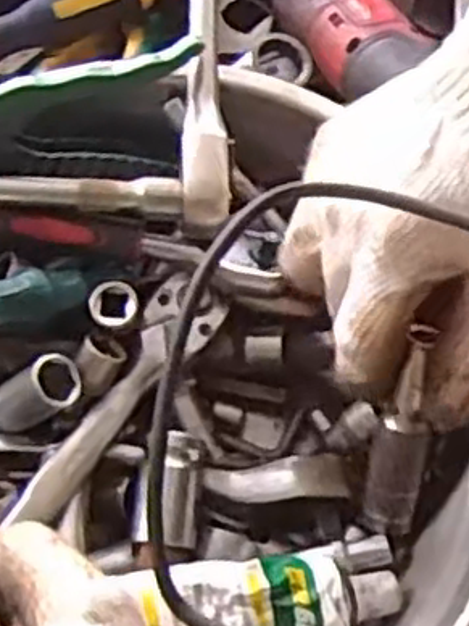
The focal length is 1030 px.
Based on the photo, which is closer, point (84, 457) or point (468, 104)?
point (468, 104)

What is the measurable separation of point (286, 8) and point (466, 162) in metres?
0.223

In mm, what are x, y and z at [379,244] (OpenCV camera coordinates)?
(46, -22, 332)

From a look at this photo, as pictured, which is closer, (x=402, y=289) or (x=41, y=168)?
(x=402, y=289)

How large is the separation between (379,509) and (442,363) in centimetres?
6.9

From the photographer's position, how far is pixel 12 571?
0.299m

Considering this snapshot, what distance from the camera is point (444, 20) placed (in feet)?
1.890

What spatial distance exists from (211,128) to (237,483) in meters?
0.135

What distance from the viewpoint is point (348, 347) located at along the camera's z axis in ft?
1.167

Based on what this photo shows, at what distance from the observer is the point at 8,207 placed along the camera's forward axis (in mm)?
394

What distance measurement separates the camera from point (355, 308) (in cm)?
34.6

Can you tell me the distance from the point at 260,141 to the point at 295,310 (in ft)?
0.247

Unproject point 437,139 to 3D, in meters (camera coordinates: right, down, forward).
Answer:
(0.065, -0.055, 0.328)

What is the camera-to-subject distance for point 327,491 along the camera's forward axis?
0.403m

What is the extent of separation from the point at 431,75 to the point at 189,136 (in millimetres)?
98

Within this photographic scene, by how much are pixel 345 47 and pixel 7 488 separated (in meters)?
0.248

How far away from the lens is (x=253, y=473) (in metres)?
0.401

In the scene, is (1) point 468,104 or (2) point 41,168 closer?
(1) point 468,104

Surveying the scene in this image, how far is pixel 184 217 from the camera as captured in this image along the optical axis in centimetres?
39.5

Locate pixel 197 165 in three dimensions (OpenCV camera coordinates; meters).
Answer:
(-0.014, -0.056, 0.390)

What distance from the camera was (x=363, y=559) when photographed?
0.386 meters
